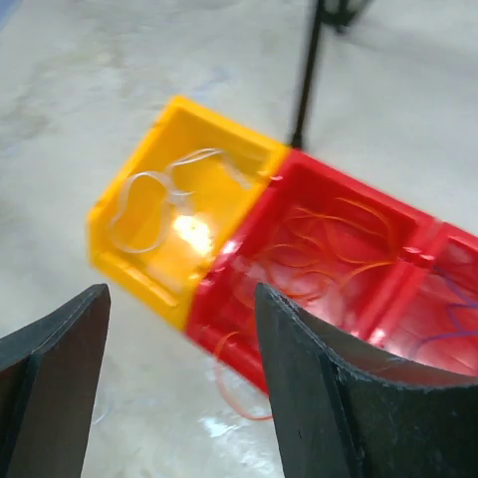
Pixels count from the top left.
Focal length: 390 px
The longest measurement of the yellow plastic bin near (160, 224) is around 17.9 centimetres.
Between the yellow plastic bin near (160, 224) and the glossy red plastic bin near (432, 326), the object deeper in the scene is the yellow plastic bin.
